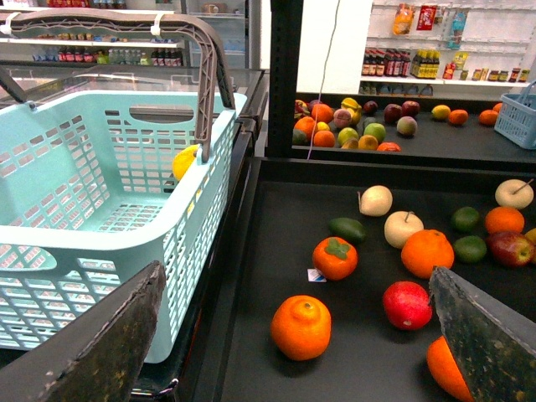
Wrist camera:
Prompt: distance gripper fingertips→the light teal plastic basket at (100, 243)? [centimeters] Reply in plain English.
Response: The fingertips are 14.6 centimetres from the light teal plastic basket at (100, 243).

